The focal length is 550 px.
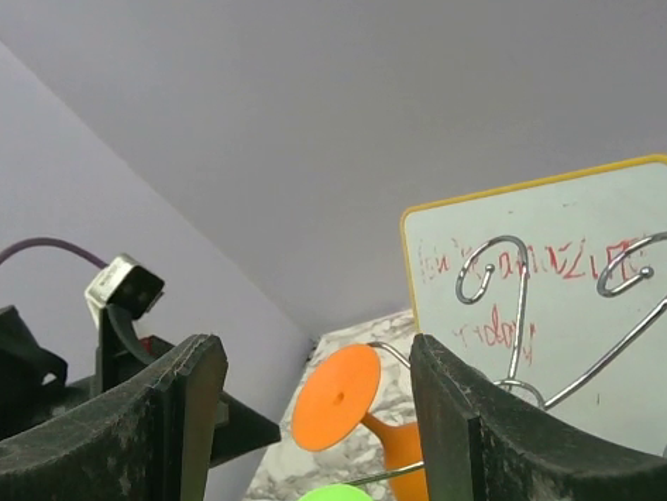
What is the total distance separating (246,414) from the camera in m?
0.41

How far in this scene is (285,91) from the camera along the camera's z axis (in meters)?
0.77

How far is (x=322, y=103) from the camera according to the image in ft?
2.52

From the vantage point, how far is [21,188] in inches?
33.44

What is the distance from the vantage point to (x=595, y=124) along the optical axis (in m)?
0.66

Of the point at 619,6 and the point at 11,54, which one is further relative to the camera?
the point at 11,54

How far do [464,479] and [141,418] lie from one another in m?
0.05

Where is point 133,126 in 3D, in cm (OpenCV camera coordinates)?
(-33.2, -20.5, 92.4)

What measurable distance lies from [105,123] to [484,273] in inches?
26.91

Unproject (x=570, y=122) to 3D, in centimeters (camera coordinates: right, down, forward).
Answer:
(28.4, -15.3, 66.7)

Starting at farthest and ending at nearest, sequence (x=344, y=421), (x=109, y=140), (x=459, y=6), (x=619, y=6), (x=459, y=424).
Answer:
(x=109, y=140) → (x=459, y=6) → (x=619, y=6) → (x=344, y=421) → (x=459, y=424)

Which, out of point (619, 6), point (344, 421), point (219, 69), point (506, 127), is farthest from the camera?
point (219, 69)

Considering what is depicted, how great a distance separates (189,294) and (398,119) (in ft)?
1.65

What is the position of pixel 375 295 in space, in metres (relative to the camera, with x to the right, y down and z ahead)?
(0.078, 0.084, 1.016)

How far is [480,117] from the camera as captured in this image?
0.70 metres

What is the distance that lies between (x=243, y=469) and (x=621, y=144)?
781 mm

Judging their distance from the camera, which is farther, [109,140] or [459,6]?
[109,140]

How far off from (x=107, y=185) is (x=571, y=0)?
2.469ft

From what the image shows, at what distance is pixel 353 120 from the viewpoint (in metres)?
0.77

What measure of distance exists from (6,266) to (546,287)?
0.73 metres

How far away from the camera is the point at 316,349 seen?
1.11m

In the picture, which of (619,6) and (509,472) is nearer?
(509,472)

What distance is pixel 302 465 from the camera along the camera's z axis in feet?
2.85
